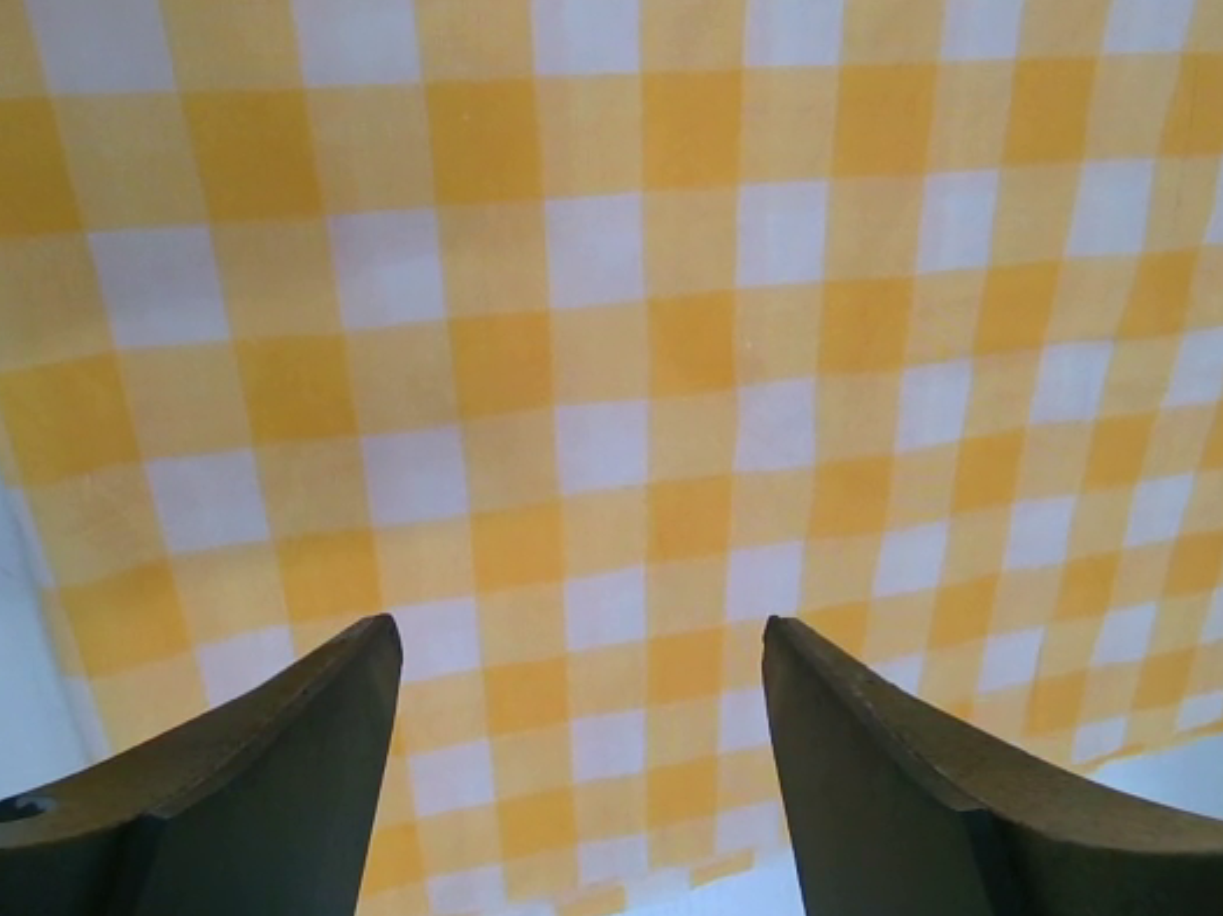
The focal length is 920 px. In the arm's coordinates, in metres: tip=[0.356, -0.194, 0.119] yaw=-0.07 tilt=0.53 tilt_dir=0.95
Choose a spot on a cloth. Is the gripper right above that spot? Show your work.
Cloth: at (578, 313)
Going straight down, the gripper lands at: (471, 438)
Gap right in the image ≈ 0.029 m
Gap up in the image ≈ 0.030 m
Image right, in the arm's axes = (cos(yaw), sin(yaw)) = (cos(-0.07), sin(-0.07)) = (0.998, -0.070)
Image up, in the arm's axes = (-sin(yaw), cos(yaw)) = (0.070, 0.998)
Move = gap right × image right + gap up × image up = 0.029 × (0.998, -0.070) + 0.030 × (0.070, 0.998) = (0.031, 0.028) m
Goal = tip + move = (0.356, -0.194) + (0.031, 0.028) = (0.387, -0.166) m
Length of the move = √(0.031² + 0.028²) = 0.042 m
Lined up (within 0.02 m)? 0.042 ≥ 0.02, so no
